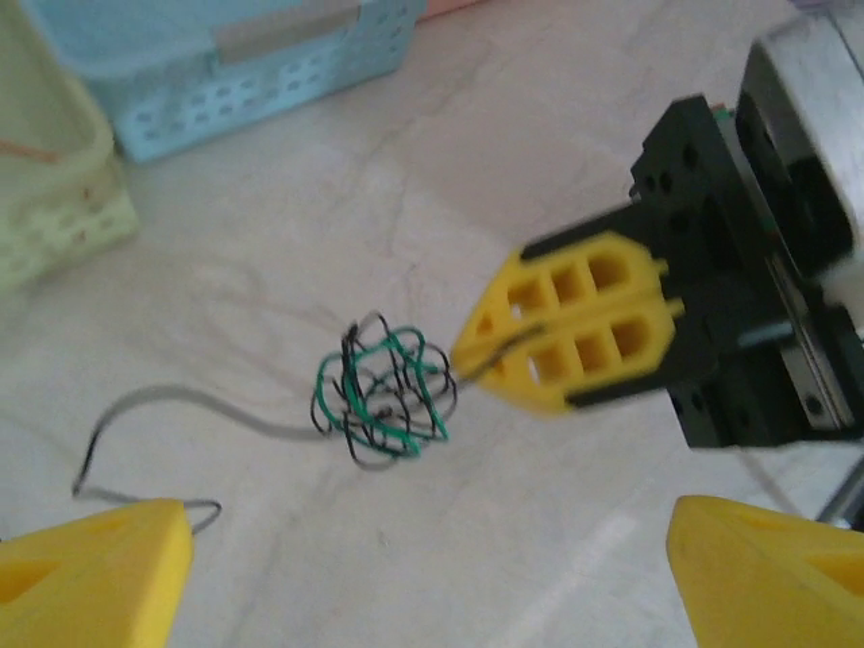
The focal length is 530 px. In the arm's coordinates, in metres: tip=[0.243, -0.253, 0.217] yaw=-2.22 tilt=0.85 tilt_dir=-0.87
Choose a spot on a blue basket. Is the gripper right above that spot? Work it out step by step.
Blue basket: at (181, 73)
Where the gripper would land: (336, 529)
Offset right in the image ≈ -0.091 m
Offset up in the image ≈ 0.208 m
Image right, in the arm's axes = (cos(yaw), sin(yaw)) = (cos(-2.22), sin(-2.22)) = (-0.605, -0.797)
Image up, in the arm's axes = (-sin(yaw), cos(yaw)) = (0.797, -0.605)
Move = offset right * image right + offset up * image up = -0.091 * (-0.605, -0.797) + 0.208 * (0.797, -0.605) = (0.221, -0.053) m
Target = tip + move = (0.243, -0.253) + (0.221, -0.053) = (0.464, -0.306) m
Distance to move = sqrt(0.221^2 + (-0.053)^2) = 0.227 m
Lined up (within 0.02 m)? 0.227 >= 0.02, so no
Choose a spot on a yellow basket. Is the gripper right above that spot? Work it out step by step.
Yellow basket: at (64, 199)
Where the gripper would land: (336, 529)
Offset right in the image ≈ -0.132 m
Offset up in the image ≈ 0.138 m
Image right, in the arm's axes = (cos(yaw), sin(yaw)) = (cos(-2.22), sin(-2.22)) = (-0.605, -0.797)
Image up, in the arm's axes = (-sin(yaw), cos(yaw)) = (0.797, -0.605)
Move = offset right * image right + offset up * image up = -0.132 * (-0.605, -0.797) + 0.138 * (0.797, -0.605) = (0.190, 0.022) m
Target = tip + move = (0.243, -0.253) + (0.190, 0.022) = (0.433, -0.231) m
Distance to move = sqrt(0.190^2 + 0.022^2) = 0.191 m
Lined up (within 0.02 m)? 0.191 >= 0.02, so no
